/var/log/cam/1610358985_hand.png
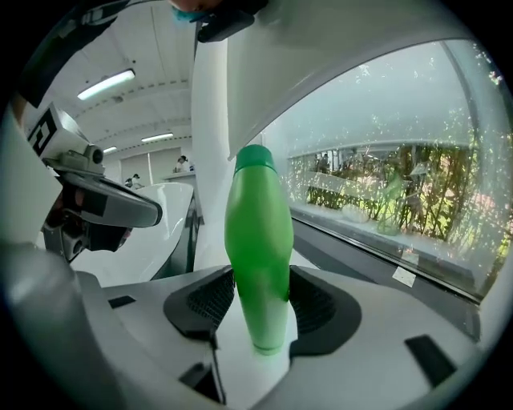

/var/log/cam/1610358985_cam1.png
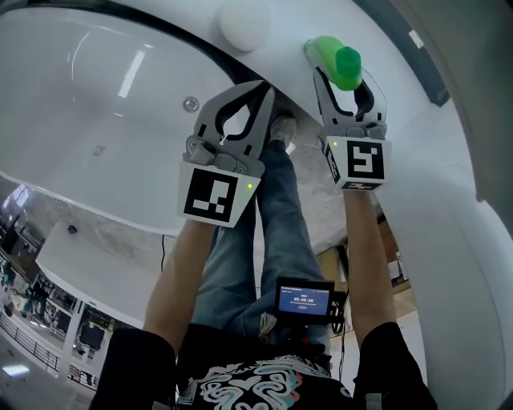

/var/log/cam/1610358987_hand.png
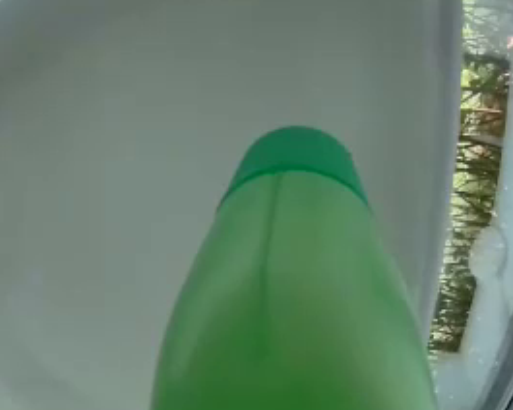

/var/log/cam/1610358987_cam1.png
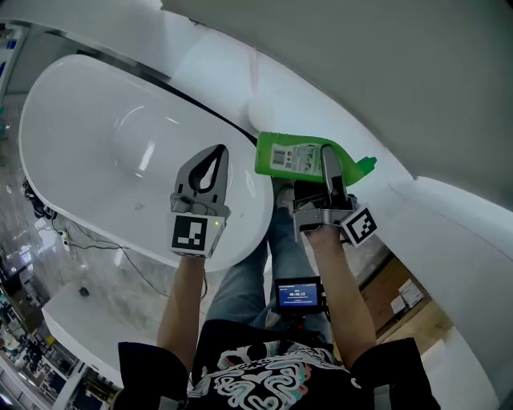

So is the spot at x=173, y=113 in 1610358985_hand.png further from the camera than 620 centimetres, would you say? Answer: no
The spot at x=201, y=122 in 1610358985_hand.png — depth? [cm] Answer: 55.0 centimetres
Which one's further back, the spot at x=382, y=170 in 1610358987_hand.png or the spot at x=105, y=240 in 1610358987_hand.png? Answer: the spot at x=105, y=240 in 1610358987_hand.png
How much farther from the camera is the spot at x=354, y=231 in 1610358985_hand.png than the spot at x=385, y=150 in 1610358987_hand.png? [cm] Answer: 9.5 centimetres
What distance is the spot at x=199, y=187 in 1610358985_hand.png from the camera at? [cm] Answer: 62.4 centimetres
